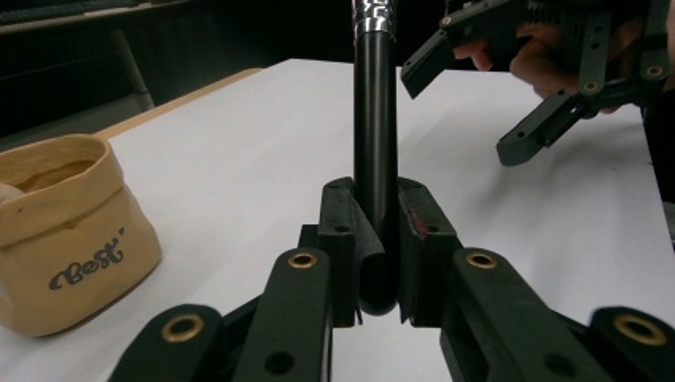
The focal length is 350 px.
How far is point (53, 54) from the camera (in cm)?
136.2
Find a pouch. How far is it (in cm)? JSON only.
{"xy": [64, 231], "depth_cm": 16.0}
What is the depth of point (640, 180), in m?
0.249
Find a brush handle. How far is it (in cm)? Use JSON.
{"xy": [376, 144], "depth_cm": 8.5}
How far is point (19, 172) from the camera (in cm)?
18.9
